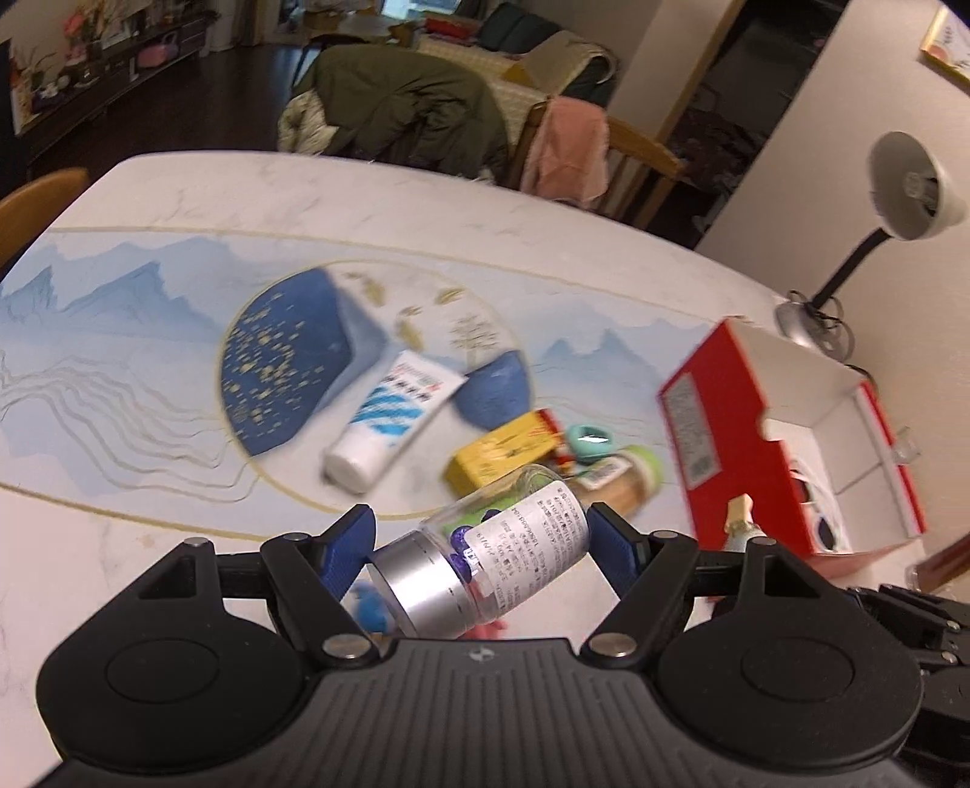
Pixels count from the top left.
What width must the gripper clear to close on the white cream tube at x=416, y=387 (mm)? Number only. 40
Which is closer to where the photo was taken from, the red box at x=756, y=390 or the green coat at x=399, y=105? red box
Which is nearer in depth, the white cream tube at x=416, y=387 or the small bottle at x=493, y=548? small bottle
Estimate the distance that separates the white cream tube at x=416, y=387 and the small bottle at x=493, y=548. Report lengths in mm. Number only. 205
